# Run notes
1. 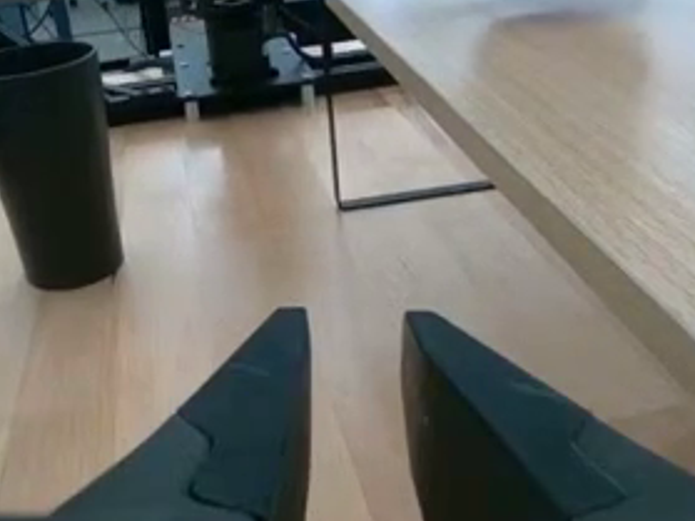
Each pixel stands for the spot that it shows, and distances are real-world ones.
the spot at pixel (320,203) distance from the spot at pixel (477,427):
18.6 in
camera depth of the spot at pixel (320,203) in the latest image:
21.5 in
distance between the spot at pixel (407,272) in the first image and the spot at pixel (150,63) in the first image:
17.8 in
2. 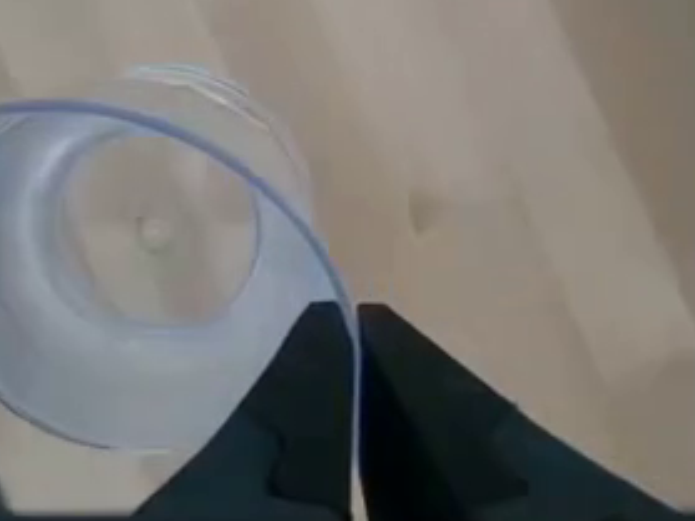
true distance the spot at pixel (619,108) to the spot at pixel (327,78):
5.0 in
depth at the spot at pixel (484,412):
3.0 in
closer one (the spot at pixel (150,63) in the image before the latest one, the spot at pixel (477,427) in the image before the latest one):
the spot at pixel (477,427) in the image before the latest one
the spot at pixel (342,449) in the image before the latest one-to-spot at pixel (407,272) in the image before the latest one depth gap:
4.9 in
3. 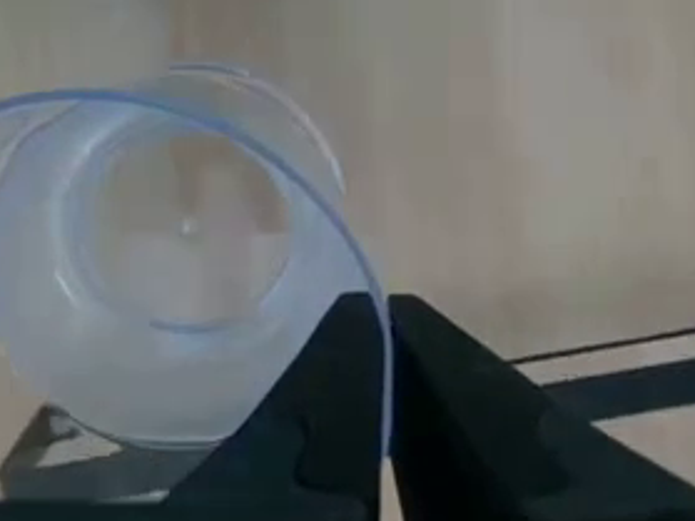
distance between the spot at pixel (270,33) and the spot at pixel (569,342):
4.3 in
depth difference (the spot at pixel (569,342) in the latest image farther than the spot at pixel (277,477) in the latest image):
6.0 in
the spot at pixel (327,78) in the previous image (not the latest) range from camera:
14.1 in
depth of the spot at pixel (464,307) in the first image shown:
16.7 in
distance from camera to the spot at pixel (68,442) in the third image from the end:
13.6 in
